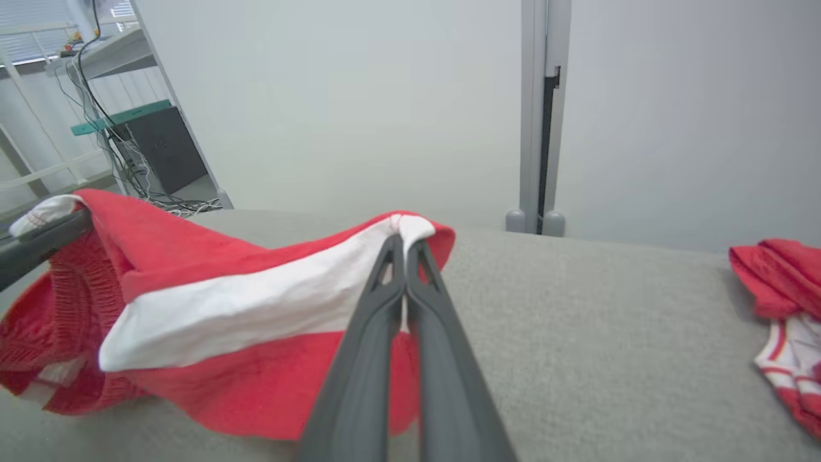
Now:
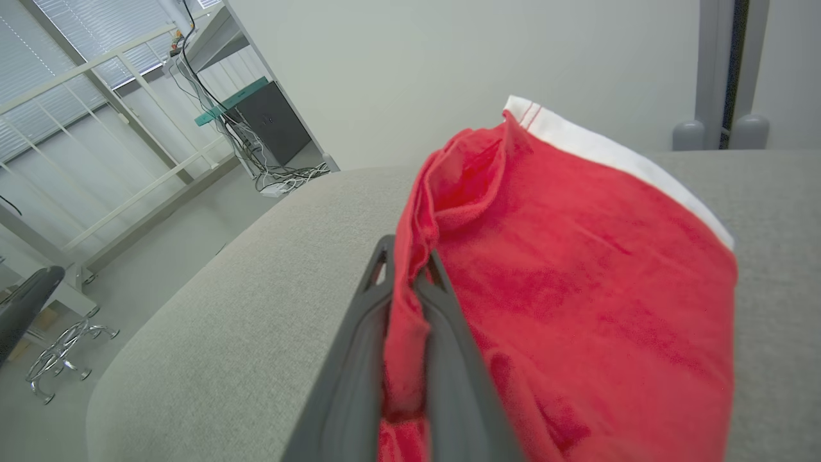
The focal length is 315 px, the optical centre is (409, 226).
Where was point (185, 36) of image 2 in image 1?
[85, 41]
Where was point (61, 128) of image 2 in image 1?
out of view
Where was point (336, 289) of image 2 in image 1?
hidden
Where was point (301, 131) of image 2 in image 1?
[198, 162]
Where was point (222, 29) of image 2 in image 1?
[131, 46]
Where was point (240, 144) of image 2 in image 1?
[121, 163]
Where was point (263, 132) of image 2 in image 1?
[153, 155]
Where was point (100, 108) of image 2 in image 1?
out of view
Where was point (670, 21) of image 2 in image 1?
[502, 138]
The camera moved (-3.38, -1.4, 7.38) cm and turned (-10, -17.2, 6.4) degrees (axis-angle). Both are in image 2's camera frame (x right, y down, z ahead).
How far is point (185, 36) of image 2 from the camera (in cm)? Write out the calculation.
In image 1: (85, 41)
Lens distortion: too large to triangulate
Depth by eye ≈ 129.4 cm
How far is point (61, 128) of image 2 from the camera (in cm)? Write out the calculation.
In image 1: out of view, so can't triangulate
Depth by eye ≈ 203.7 cm
